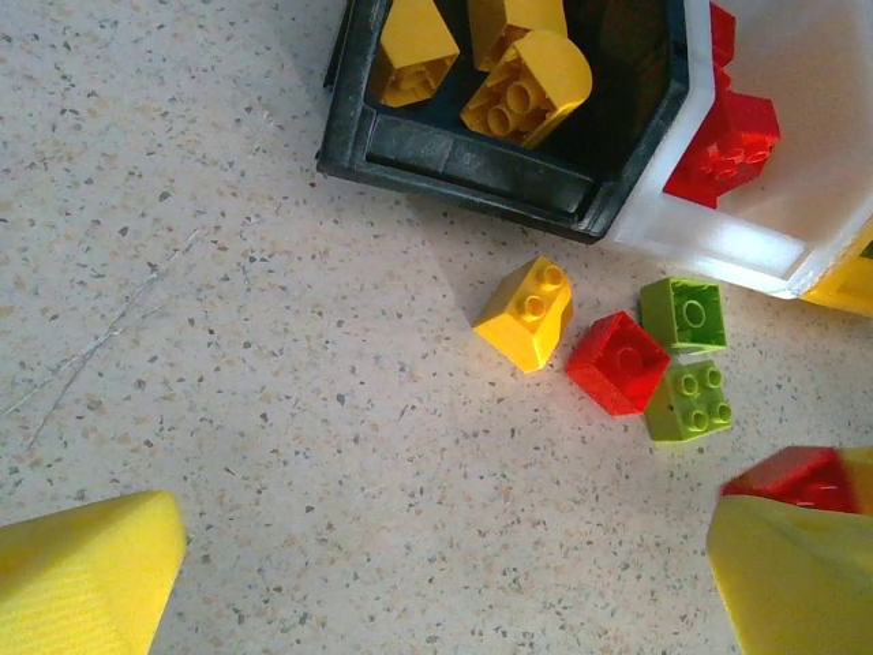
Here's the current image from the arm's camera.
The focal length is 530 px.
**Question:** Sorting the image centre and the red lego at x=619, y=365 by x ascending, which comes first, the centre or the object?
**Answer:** the centre

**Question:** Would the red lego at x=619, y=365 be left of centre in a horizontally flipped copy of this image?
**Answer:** yes

